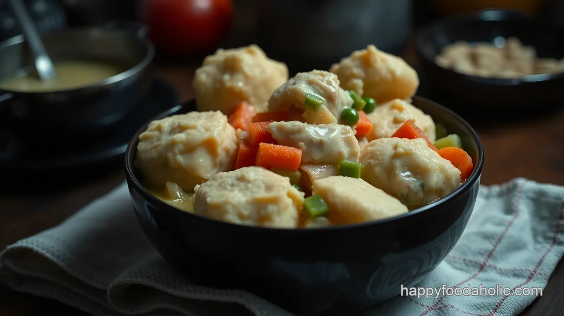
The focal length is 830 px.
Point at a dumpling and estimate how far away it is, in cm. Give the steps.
Pixel: (249, 198)
Edges: (194, 195), (302, 202)
Size in pixels = sqrt((302 - 194)^2 + (202 - 195)^2) = 108 px
Actual size ≈ 4.9 cm
Depth = focal length * actual size / size in pixels = 830 * 4.9 / 108 = 37.7 cm
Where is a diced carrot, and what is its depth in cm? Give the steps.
Pixel: (412, 133)
Edges: (399, 127), (436, 147)
Size in pixels = sqrt((436 - 399)^2 + (147 - 127)^2) = 42 px
Actual size ≈ 2.2 cm
Depth = focal length * actual size / size in pixels = 830 * 2.2 / 42 = 43.5 cm
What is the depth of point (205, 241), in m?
0.372
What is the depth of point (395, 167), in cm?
39.3
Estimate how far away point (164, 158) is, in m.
0.418
